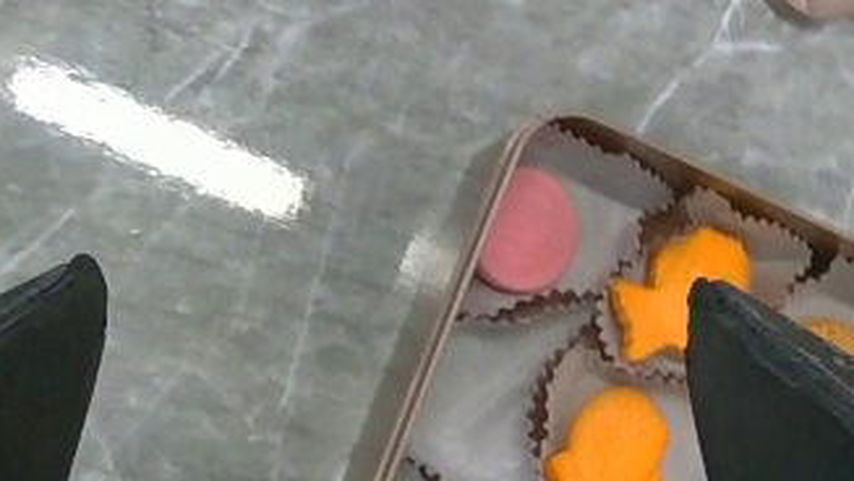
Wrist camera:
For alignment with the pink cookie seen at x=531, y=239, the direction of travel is right.
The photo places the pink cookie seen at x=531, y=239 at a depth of 35.7cm.
